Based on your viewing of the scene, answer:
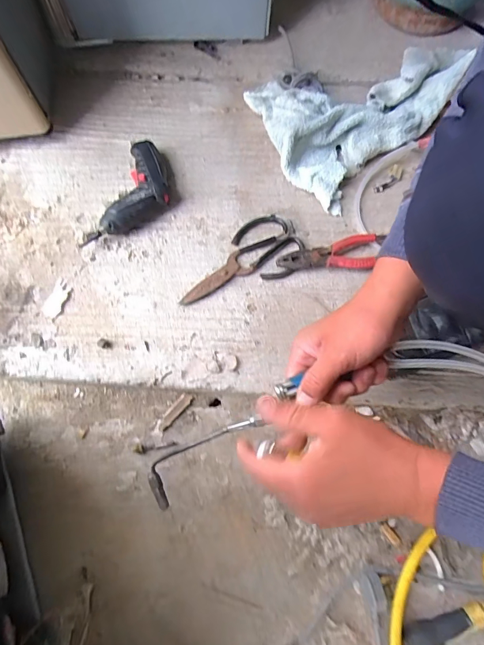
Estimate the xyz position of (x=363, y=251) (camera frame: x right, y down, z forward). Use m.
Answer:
(0.189, -0.110, 0.576)

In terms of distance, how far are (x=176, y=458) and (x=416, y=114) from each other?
67.2 cm

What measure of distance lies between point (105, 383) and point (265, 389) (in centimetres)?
22.0

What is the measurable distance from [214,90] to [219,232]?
0.308 metres

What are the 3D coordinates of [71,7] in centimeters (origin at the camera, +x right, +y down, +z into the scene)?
(-28.9, -53.5, 63.0)

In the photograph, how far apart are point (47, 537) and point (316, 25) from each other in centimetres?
98.2

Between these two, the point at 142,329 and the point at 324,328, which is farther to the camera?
the point at 142,329

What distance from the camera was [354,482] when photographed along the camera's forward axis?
27.8 cm

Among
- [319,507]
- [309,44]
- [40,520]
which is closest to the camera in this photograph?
[319,507]

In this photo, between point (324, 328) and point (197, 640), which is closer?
point (324, 328)

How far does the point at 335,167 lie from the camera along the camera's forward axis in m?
0.601

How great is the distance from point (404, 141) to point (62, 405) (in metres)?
0.681

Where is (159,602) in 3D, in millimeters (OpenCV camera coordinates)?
(-96, 327, 435)

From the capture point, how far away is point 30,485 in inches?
19.06

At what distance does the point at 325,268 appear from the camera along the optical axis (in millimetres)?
559

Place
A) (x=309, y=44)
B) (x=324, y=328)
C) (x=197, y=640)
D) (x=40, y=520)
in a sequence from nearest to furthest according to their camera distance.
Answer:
(x=324, y=328), (x=197, y=640), (x=40, y=520), (x=309, y=44)

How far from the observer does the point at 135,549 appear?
45.9 centimetres

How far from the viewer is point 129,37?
690mm

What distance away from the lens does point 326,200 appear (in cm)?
59.5

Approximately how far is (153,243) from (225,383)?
24.9cm

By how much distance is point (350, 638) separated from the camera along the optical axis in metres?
0.429

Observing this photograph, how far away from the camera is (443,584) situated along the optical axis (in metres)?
0.437

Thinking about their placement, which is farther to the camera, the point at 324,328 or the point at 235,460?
the point at 235,460
